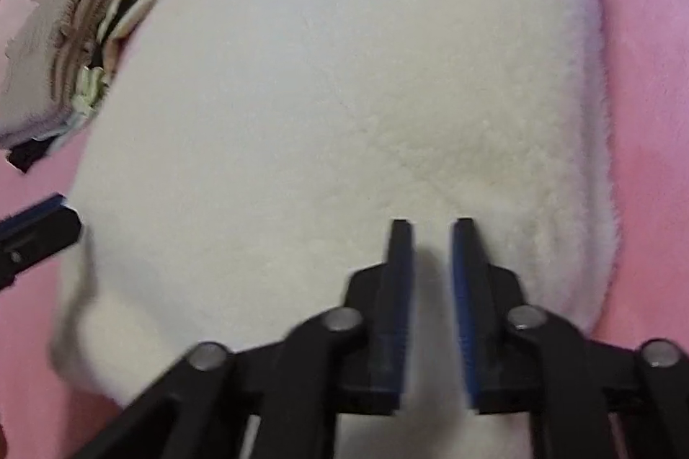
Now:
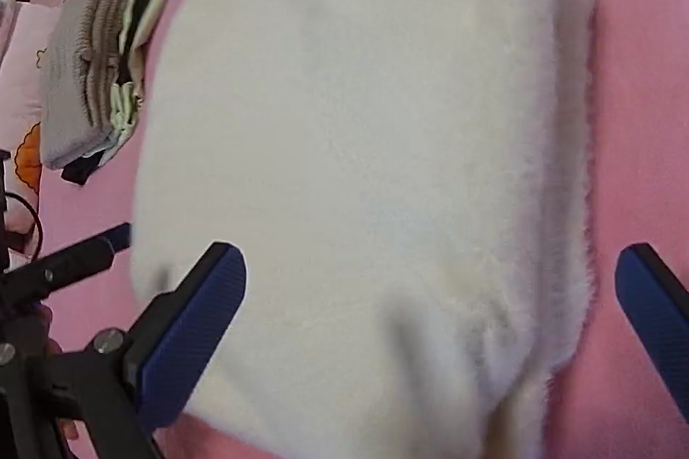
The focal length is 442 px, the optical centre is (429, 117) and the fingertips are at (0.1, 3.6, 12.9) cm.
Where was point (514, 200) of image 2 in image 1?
[550, 132]
